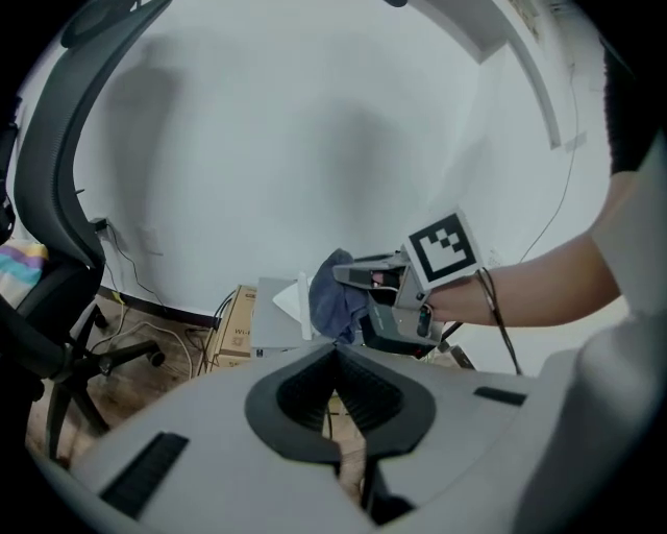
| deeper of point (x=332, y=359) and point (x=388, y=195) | Point (x=388, y=195) |
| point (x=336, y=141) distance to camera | 12 inches |
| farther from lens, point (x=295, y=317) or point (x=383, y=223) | Point (x=383, y=223) |
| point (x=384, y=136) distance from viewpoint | 13 inches |
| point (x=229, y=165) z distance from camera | 12 inches |
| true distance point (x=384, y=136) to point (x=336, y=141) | 5 inches |
